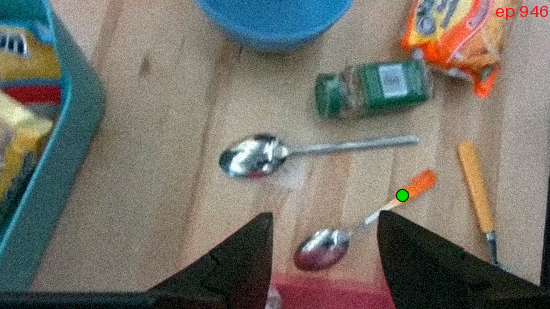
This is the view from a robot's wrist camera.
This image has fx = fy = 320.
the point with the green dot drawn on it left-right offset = 94 millimeters right
